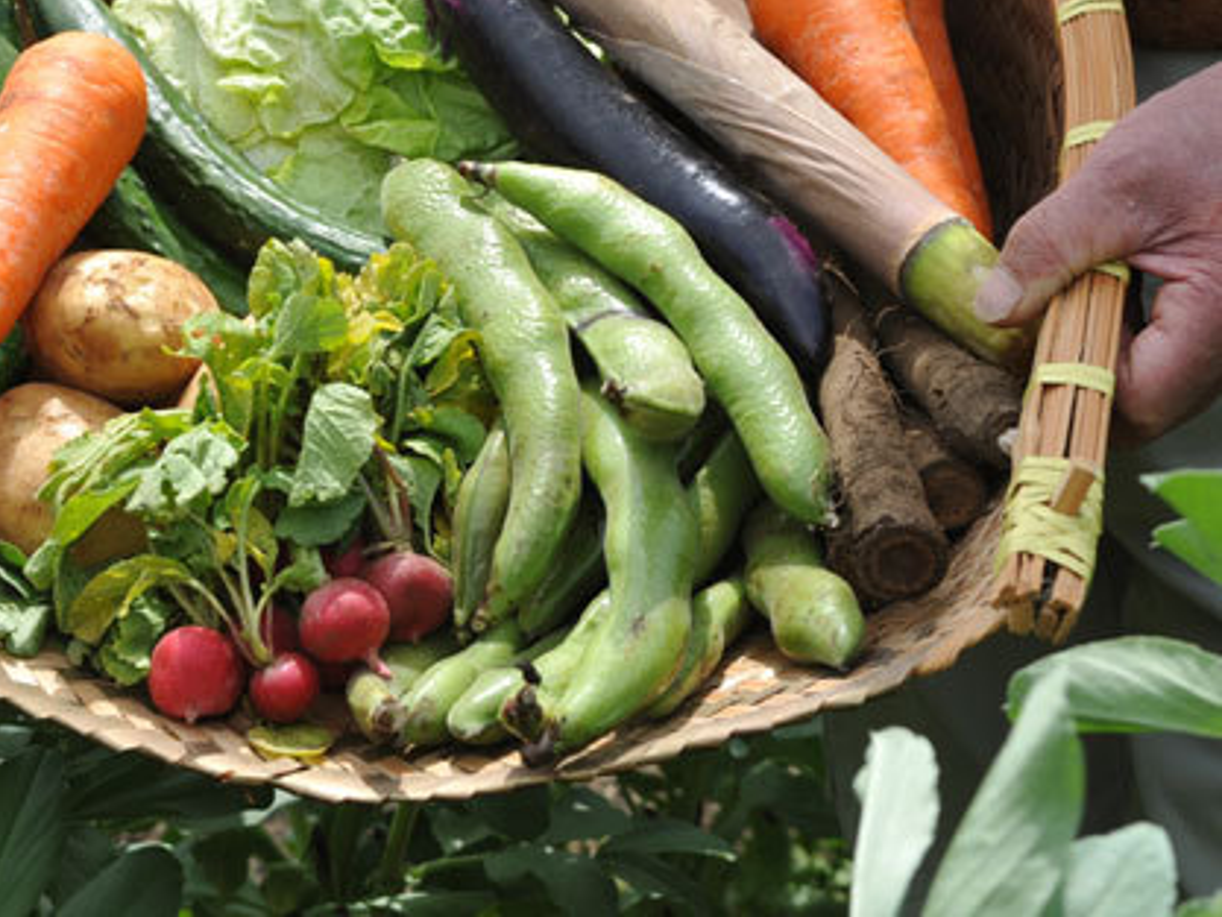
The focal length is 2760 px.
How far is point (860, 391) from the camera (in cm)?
97.9
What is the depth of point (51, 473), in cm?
99.8
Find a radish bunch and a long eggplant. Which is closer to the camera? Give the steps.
Radish bunch: at (303, 643), depth ≈ 95.9 cm
Long eggplant: at (613, 130), depth ≈ 107.5 cm
Comparison: 95.9 < 107.5
Closer to the camera: radish bunch
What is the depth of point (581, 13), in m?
1.125
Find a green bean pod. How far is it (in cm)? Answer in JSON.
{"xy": [505, 364], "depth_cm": 99.1}
